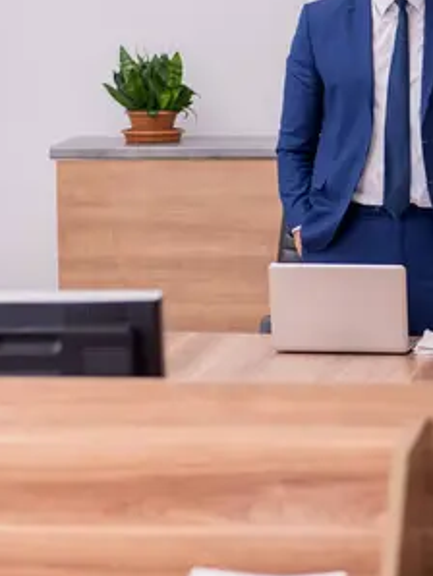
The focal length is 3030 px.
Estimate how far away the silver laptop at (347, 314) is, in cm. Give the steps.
Endpoints: (269, 307), (407, 309)
Actual size ≈ 28.3 cm
Apparent size = sqrt((407 - 269)^2 + (309 - 307)^2) = 138 px
Distance from the camera = focal length * actual size / apparent size = 3030 * 28.3 / 138 = 621.4 cm
